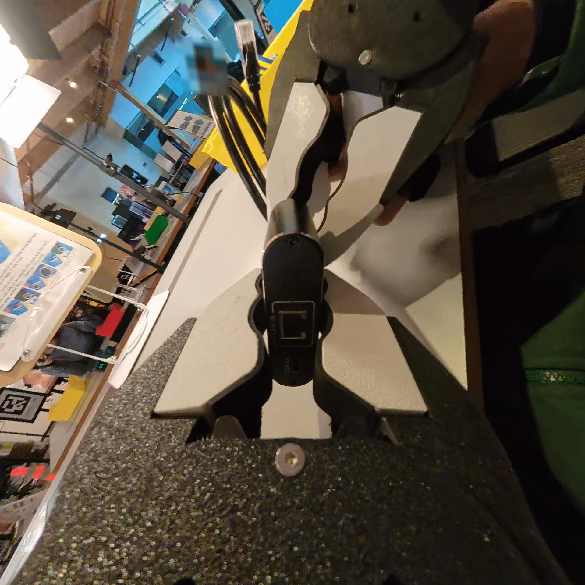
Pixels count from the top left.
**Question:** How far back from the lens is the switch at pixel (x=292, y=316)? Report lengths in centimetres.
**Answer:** 9.6

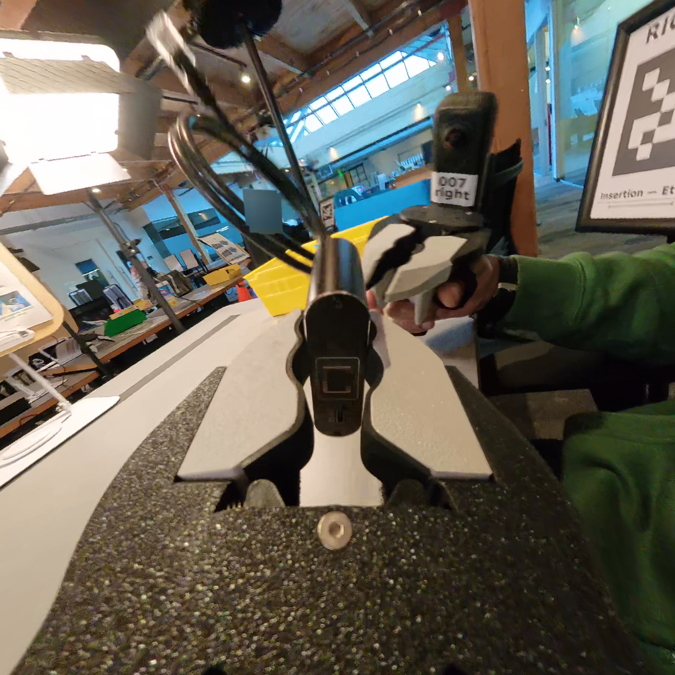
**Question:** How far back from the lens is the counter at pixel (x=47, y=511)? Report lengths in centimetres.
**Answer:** 29.3

